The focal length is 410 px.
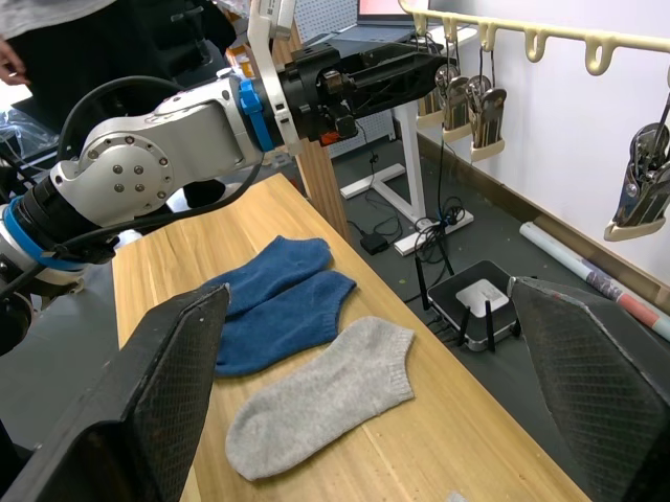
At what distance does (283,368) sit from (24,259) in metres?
0.23

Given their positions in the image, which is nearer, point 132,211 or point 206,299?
point 206,299

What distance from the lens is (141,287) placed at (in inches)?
22.00

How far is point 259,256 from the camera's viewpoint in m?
0.53

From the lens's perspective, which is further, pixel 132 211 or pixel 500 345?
pixel 500 345

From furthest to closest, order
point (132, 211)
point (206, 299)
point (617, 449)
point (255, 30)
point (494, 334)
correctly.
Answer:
point (494, 334), point (132, 211), point (255, 30), point (206, 299), point (617, 449)

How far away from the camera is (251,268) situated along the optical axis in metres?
0.52

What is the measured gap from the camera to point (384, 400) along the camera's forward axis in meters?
0.34

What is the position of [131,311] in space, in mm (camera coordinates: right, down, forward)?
(-267, 79, 525)

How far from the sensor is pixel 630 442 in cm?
6.4

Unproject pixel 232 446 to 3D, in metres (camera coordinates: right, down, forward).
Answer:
(-0.088, 0.166, 0.343)

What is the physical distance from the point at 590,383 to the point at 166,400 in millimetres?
74

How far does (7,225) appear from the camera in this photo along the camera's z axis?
0.849 feet

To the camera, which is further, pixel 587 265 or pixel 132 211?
pixel 587 265

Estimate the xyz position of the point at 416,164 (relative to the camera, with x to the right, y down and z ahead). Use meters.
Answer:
(0.258, -0.281, 1.340)

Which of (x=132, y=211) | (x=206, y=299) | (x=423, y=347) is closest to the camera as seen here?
(x=206, y=299)

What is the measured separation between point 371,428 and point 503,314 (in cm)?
81.3

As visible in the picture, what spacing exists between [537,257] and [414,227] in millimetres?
407

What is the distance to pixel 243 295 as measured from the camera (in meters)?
0.47

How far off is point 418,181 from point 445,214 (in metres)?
0.15

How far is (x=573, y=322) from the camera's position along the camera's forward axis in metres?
0.08

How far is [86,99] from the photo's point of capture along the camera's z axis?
0.27 m

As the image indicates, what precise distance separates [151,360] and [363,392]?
1.006 ft
